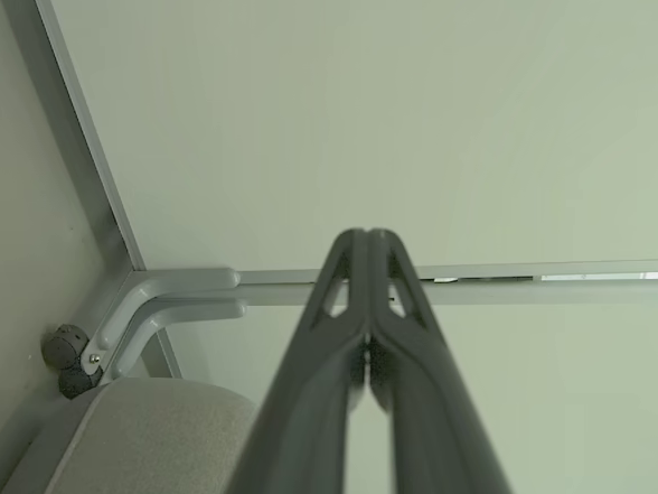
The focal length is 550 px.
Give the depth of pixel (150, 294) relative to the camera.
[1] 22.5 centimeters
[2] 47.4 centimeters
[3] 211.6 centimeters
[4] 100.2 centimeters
4

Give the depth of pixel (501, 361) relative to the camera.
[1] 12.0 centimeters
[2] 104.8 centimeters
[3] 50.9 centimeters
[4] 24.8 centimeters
2

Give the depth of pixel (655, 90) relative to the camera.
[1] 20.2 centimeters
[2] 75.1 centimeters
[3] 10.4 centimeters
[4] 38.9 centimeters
2

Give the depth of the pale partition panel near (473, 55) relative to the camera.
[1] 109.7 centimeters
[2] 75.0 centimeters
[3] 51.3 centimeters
2

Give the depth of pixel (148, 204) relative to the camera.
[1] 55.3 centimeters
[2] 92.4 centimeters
2

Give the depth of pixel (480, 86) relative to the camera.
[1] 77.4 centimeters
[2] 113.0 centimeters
1

